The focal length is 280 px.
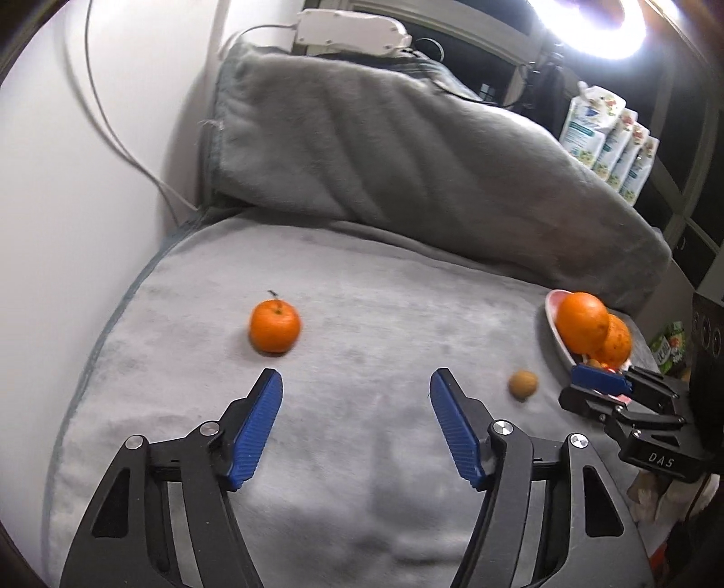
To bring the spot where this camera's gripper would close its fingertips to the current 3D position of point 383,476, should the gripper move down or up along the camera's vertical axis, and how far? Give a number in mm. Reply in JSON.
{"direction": "down", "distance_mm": 70}

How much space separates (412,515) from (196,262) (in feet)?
0.878

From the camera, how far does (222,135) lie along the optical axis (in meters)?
0.207

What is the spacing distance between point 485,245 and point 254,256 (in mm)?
270

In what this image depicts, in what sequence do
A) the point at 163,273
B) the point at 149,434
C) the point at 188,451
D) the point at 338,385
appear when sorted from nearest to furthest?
the point at 188,451 < the point at 149,434 < the point at 338,385 < the point at 163,273

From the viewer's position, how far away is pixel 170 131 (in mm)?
188

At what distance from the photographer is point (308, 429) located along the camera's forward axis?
0.155 m

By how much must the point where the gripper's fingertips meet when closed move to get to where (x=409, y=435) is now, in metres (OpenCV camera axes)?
(0.035, 0.054, 0.035)

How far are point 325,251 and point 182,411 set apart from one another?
0.205 metres

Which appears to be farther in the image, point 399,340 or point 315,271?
point 315,271

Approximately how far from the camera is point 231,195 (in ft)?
0.863

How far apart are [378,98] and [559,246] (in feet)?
0.974

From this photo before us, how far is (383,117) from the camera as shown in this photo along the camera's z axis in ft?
0.754

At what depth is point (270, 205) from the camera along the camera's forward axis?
0.915ft

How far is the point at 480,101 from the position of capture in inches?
8.74

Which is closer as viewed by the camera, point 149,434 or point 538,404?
point 149,434

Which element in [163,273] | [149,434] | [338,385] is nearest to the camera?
[149,434]

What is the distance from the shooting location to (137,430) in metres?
0.115

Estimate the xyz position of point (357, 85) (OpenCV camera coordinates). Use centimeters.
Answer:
(0.1, -21.0, 21.3)

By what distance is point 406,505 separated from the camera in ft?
0.421

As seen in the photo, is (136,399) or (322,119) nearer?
(136,399)

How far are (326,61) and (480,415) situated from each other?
1.027ft

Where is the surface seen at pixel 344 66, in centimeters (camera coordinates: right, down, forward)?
(-1.3, -23.4, 20.4)

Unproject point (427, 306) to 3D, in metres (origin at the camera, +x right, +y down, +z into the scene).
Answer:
(0.067, 0.006, 0.260)

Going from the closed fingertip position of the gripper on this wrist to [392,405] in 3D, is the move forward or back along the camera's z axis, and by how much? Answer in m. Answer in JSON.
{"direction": "forward", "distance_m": 0.050}

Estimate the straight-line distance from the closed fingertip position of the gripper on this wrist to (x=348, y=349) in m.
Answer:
0.076

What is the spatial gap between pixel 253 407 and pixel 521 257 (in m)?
0.364
